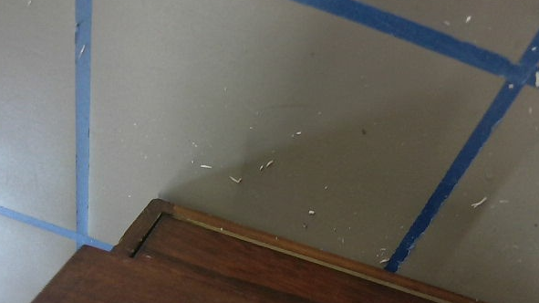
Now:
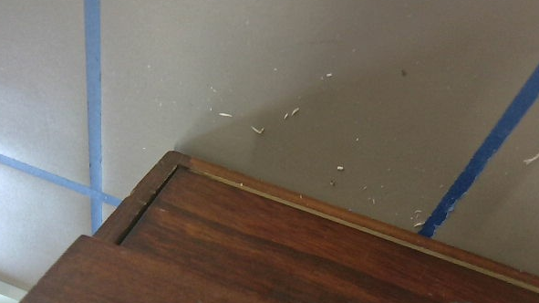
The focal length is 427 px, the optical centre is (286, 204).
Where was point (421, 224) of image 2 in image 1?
[386, 260]
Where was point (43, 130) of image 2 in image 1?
[32, 180]
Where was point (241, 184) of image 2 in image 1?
[221, 229]
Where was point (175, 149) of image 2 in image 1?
[159, 197]
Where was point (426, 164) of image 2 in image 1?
[387, 208]
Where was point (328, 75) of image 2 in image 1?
[298, 133]
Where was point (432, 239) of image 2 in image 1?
[397, 274]
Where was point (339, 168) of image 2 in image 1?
[311, 212]
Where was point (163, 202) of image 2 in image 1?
[149, 248]
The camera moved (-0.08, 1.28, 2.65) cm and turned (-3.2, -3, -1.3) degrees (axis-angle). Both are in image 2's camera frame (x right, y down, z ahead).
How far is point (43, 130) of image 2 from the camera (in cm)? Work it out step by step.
In image 1: (32, 180)
Lens distortion: small
Corrected for the turn = (32, 180) rotated by (3.2, 3, 1.3) degrees = (61, 152)
Parallax in y = 152 - 130 = 22 px
Pixels from centre = 152 - 204 = -52 px
Depth = (focal length × move down - pixels from centre × move ahead) / parallax = (427 × 1.28 - (-52) × 2.65) / 22 = (546.56 - (-137.8)) / 22 = 684.36 / 22 = 31.1 cm
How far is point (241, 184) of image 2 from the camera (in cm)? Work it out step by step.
In image 1: (221, 229)
Lens distortion: small
Corrected for the turn = (221, 229) rotated by (3.2, 3, 1.3) degrees = (244, 204)
Parallax in y = 204 - 184 = 20 px
Pixels from centre = 204 - 204 = 0 px
Depth = (focal length × move down - pixels from centre × move ahead) / parallax = (427 × 1.28 - 0 × 2.65) / 20 = (546.56 - 0) / 20 = 546.56 / 20 = 27.3 cm
